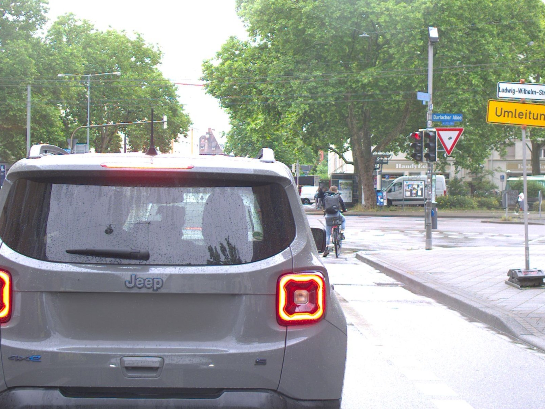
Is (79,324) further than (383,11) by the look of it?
No

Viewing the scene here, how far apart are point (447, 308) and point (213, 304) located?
11.1 metres

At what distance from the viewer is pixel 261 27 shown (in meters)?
76.2

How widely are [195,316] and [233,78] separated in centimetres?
7161

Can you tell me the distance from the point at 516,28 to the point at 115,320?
74.1 m

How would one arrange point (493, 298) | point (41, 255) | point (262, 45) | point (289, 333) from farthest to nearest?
point (262, 45)
point (493, 298)
point (289, 333)
point (41, 255)

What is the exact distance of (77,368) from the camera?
4.71 metres

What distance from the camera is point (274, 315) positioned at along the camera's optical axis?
482 centimetres

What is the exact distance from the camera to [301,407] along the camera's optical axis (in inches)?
191

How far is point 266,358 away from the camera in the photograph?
15.9ft

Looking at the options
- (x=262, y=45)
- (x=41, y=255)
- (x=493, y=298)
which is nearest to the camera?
(x=41, y=255)

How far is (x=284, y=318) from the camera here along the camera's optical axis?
16.0 feet

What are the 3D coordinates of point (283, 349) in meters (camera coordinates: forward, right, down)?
(4.87, 0.05, 0.60)

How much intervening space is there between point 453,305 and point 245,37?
209ft

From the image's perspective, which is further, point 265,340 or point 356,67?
point 356,67

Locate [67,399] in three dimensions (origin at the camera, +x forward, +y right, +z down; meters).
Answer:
(4.70, -0.83, 0.78)

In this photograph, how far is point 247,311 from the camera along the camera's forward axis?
480 centimetres

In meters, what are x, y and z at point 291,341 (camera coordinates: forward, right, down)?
(4.82, 0.08, 0.56)

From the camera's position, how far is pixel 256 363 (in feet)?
15.8

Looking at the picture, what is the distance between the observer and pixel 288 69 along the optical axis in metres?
72.2

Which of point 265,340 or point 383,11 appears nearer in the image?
point 265,340

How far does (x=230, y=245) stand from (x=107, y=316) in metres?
0.58

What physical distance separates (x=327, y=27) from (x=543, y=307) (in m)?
57.8
